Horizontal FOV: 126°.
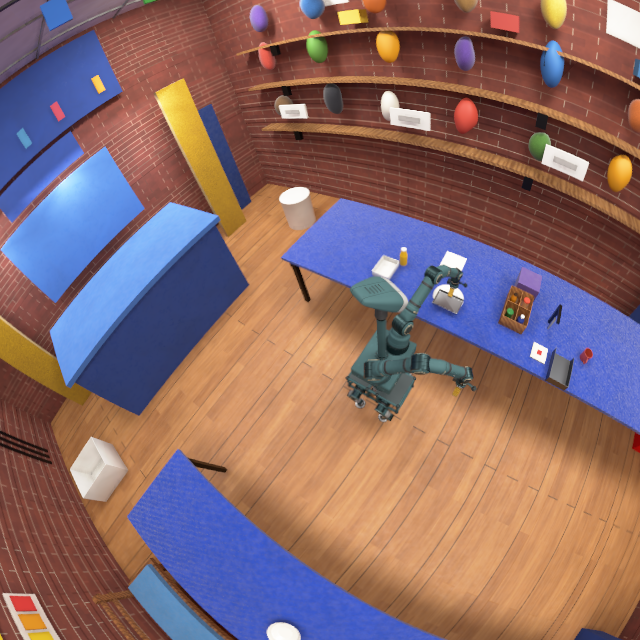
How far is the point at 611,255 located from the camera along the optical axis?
209.0 centimetres

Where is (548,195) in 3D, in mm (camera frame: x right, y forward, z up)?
(2480, 2270, 1351)

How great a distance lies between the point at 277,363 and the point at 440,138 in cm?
312.7

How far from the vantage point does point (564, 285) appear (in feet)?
6.638

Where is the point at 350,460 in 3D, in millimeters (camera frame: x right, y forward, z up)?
(272, 2379, -1251)

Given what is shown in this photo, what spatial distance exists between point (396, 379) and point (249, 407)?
5.553 ft

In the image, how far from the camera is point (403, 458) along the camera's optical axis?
7.525 ft

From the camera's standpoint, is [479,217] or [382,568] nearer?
[382,568]

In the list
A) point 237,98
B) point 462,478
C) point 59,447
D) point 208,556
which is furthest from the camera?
point 237,98

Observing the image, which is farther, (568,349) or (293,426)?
(293,426)

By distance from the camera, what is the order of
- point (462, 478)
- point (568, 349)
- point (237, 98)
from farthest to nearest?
point (237, 98), point (462, 478), point (568, 349)

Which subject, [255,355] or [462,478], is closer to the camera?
[462,478]

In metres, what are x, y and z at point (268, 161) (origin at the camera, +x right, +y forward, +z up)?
(-0.936, 4.700, 2.880)

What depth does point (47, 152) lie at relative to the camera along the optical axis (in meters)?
1.696

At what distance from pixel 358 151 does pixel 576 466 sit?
4.534 metres

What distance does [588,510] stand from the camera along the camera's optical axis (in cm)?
148.1

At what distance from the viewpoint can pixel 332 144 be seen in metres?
3.641

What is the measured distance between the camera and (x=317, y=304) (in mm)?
3385

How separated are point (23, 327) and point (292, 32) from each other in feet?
17.050

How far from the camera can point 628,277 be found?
6.700 feet

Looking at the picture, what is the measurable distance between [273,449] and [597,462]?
3.325 metres

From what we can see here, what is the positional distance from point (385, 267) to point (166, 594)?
11.570ft

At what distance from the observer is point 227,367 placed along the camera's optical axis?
314.9 centimetres
